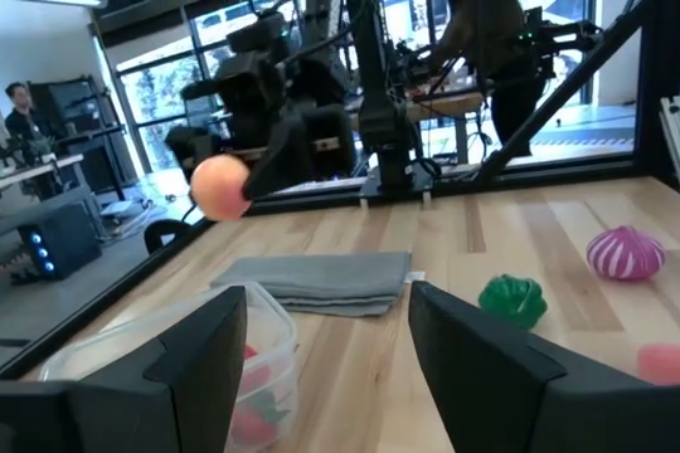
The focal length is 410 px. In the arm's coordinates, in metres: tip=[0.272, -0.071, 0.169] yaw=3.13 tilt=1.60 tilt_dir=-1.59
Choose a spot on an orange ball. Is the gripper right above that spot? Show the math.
Orange ball: at (221, 175)
Spot straight below the gripper: below the image
Offset right in the image ≈ -0.065 m
Offset up in the image ≈ 0.223 m
Image right, in the arm's axes = (cos(yaw), sin(yaw)) = (cos(3.13), sin(3.13)) = (-1.000, 0.012)
Image up, in the arm's axes = (-sin(yaw), cos(yaw)) = (-0.012, -1.000)
Move = offset right × image right + offset up × image up = -0.065 × (-1.000, 0.012) + 0.223 × (-0.012, -1.000) = (0.062, -0.224) m
Target = tip + move = (0.272, -0.071) + (0.062, -0.224) = (0.334, -0.295) m
Length of the move = √(0.062² + (-0.224)²) = 0.232 m
Lined up (within 0.02 m)? 0.232 ≥ 0.02, so no
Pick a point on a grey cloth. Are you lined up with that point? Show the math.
Grey cloth: at (343, 285)
Spot straight below the gripper: below the image
Offset right in the image ≈ 0.027 m
Offset up in the image ≈ 0.329 m
Image right, in the arm's axes = (cos(yaw), sin(yaw)) = (cos(3.13), sin(3.13)) = (-1.000, 0.012)
Image up, in the arm's axes = (-sin(yaw), cos(yaw)) = (-0.012, -1.000)
Move = offset right × image right + offset up × image up = 0.027 × (-1.000, 0.012) + 0.329 × (-0.012, -1.000) = (-0.031, -0.329) m
Target = tip + move = (0.272, -0.071) + (-0.031, -0.329) = (0.241, -0.400) m
Length of the move = √((-0.031)² + (-0.329)²) = 0.330 m
Lined up (within 0.02 m)? 0.330 ≥ 0.02, so no
